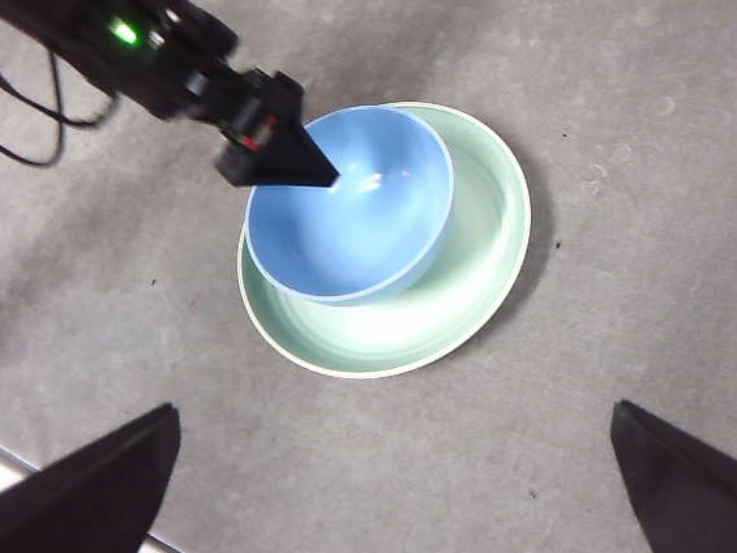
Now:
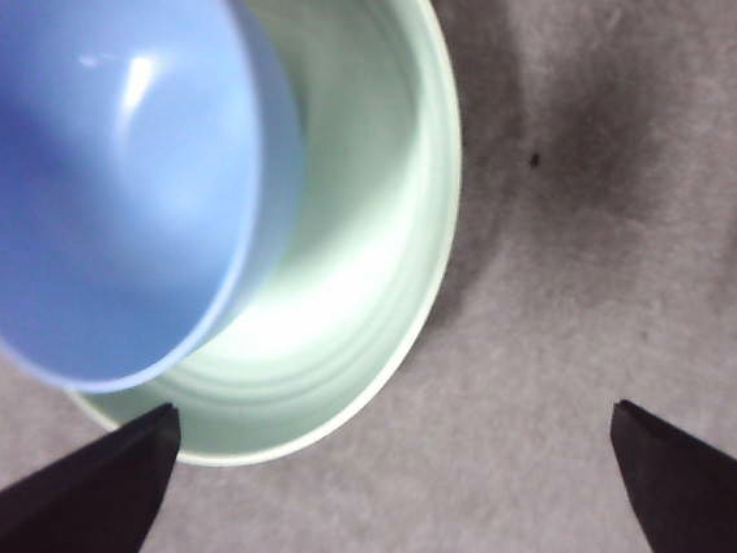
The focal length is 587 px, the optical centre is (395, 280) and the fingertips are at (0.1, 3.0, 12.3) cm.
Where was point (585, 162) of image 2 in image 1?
[582, 246]
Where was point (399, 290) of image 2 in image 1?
[482, 300]
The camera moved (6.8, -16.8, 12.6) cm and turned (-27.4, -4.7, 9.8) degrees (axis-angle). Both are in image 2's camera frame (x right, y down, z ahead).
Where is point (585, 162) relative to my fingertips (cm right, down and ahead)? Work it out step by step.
Match in image 1: (582, 246)
Lens distortion: small
Corrected for the turn = (582, 246) rotated by (27.4, 4.7, -9.8) degrees = (639, -121)
Parallax in y = -121 - 162 = -283 px
Pixels from centre = -121 - 280 = -401 px
Depth = (focal length * move down - pixels from centre * move ahead) / parallax = (587 * (-16.8) - (-401) * 12.6) / (-283) = (-9861.6 - (-5052.6)) / (-283) = -4809 / (-283) = 17.0 cm
Right of the camera = (x - centre x) * depth / focal length = (585 - 395) * 17.0 / 587 = 5.5 cm
Down from the camera = (y - centre y) * depth / focal length = (162 - 280) * 17.0 / 587 = -3.4 cm
From the fingertips = (right, down, depth) - fingertips = (5.5, -3.4, 17.0) - (0.1, 3.0, 12.3) = (5.4, -6.4, 4.7) cm
Between the fingers? no
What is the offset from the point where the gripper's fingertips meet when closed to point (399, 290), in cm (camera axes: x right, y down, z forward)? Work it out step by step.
Match in image 1: (482, 300)
Lens distortion: small
Corrected for the turn = (482, 300) rotated by (27.4, 4.7, -9.8) degrees = (522, -23)
Parallax in y = -23 - 290 = -313 px
Pixels from centre = -23 - 280 = -303 px
Depth = (focal length * move down - pixels from centre * move ahead) / parallax = (587 * (-16.8) - (-303) * 12.6) / (-313) = (-9861.6 - (-3817.8)) / (-313) = -6043.8 / (-313) = 19.3 cm
Right of the camera = (x - centre x) * depth / focal length = (399 - 395) * 19.3 / 587 = 0.1 cm
Down from the camera = (y - centre y) * depth / focal length = (290 - 280) * 19.3 / 587 = 0.3 cm
From the fingertips = (right, down, depth) - fingertips = (0.1, 0.3, 19.3) - (0.1, 3.0, 12.3) = (0.0, -2.7, 7.0) cm
Between the fingers? no
